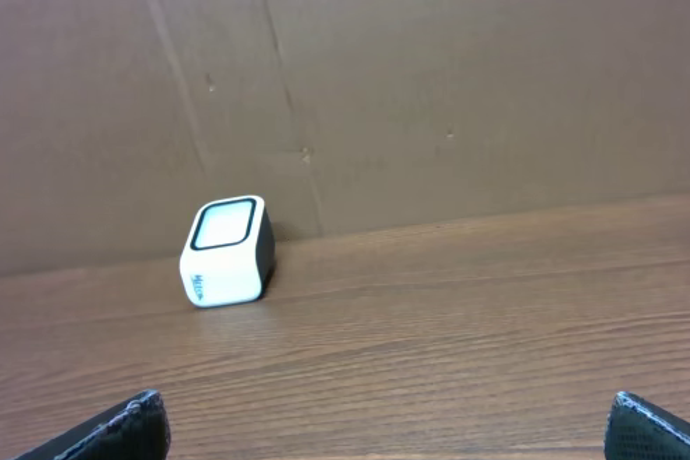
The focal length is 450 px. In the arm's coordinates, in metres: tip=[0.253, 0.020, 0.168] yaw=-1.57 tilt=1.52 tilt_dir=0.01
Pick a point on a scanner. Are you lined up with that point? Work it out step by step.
Scanner: pixel (225, 252)
Spot straight below the gripper: below the image
Offset right in the image ≈ -0.204 m
Offset up in the image ≈ 0.379 m
Image right, in the arm's axes = (cos(yaw), sin(yaw)) = (cos(-1.57), sin(-1.57)) = (0.001, -1.000)
Image up, in the arm's axes = (-sin(yaw), cos(yaw)) = (1.000, 0.001)
Move = offset right × image right + offset up × image up = -0.204 × (0.001, -1.000) + 0.379 × (1.000, 0.001) = (0.379, 0.204) m
Target = tip + move = (0.253, 0.020) + (0.379, 0.204) = (0.632, 0.224) m
Distance to move = √(0.379² + 0.204²) = 0.430 m
Lined up (within 0.02 m)? 0.430 ≥ 0.02, so no
